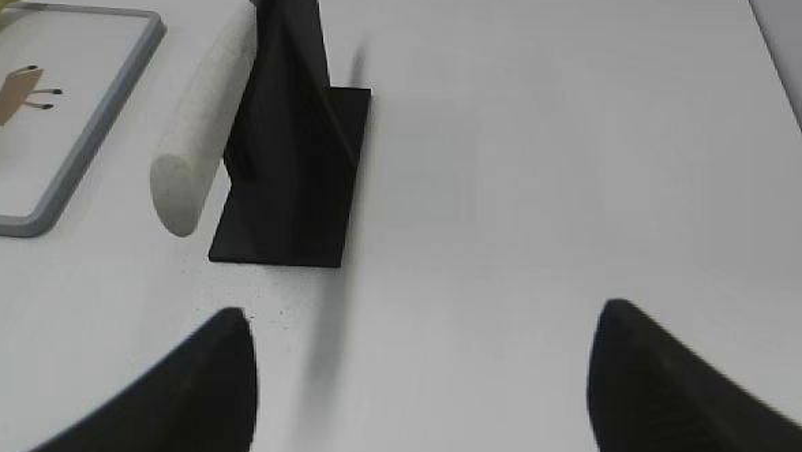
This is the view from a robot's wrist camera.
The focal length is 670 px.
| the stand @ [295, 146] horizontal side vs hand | left |
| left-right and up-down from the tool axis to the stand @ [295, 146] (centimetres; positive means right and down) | [-7.3, 5.2] |
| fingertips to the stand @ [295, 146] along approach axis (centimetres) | 27.8 |
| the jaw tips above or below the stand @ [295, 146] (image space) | below |
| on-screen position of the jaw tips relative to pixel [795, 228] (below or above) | below |
